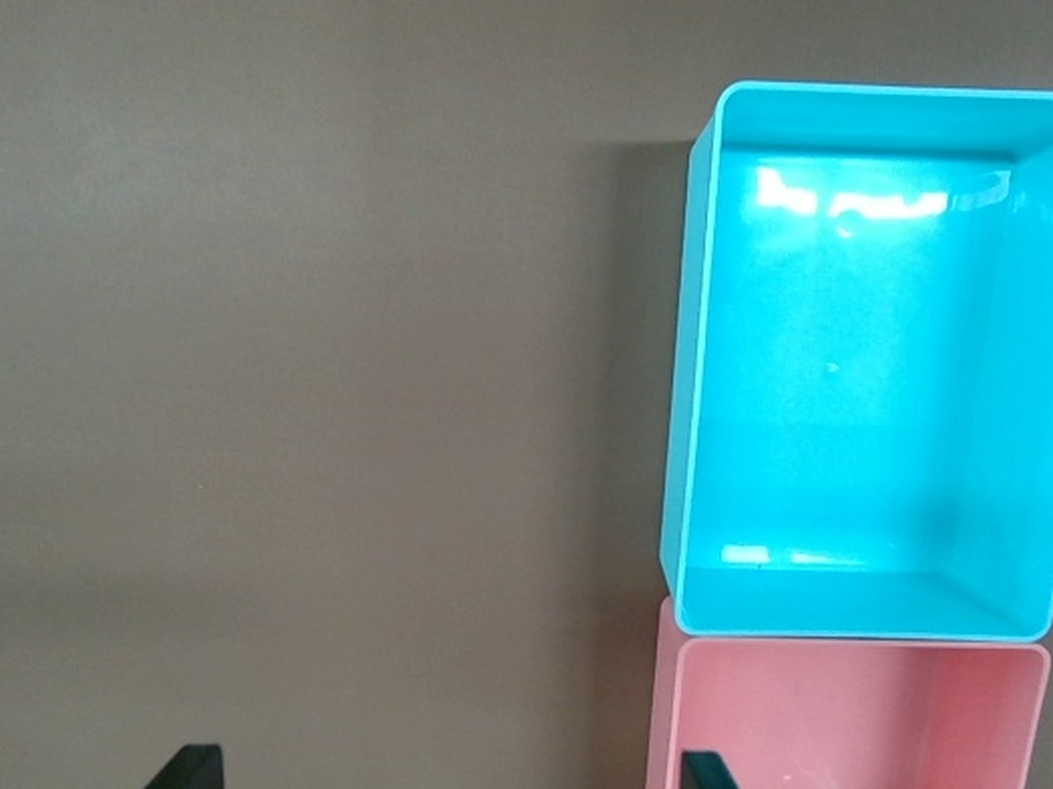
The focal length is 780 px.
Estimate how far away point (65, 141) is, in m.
0.507
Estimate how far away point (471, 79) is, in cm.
49.9
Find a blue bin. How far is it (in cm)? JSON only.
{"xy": [903, 251], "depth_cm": 52.7}
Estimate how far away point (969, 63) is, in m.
0.499
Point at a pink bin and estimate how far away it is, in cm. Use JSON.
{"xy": [881, 753], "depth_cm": 61.5}
